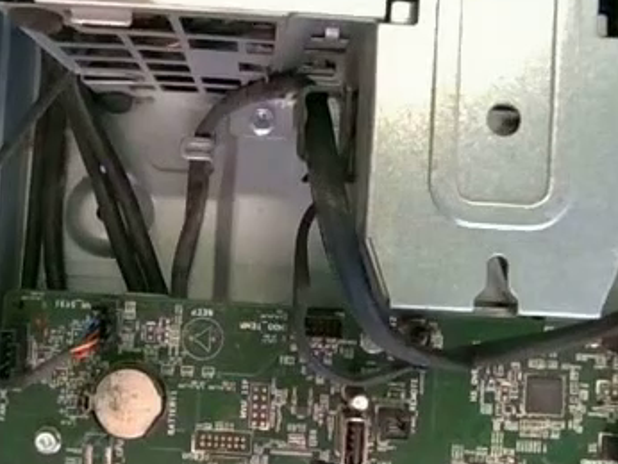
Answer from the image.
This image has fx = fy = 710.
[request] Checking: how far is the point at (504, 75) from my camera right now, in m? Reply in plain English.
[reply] The camera is 0.132 m from the point at (504, 75).
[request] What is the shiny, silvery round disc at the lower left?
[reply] A coin cell battery
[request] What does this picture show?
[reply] It shows the inside of what looks like a computer, with dark cables, bare metal panels and a green circuit board.
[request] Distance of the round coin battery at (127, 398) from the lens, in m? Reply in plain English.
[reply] Looks like 0.202 m.
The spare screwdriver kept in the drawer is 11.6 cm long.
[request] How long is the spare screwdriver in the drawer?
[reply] 11.6 cm
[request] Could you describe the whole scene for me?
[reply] This is a view inside an electronic device, probably a computer, with a green circuit board along the bottom. Dark cables run down from a silvery metal frame, and a large metal panel with a round hole fills the upper right. A grille of rectangular openings sits at the upper left.
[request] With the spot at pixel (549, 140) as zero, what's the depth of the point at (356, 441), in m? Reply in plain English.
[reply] The point at (356, 441) is farther by 0.068 m.
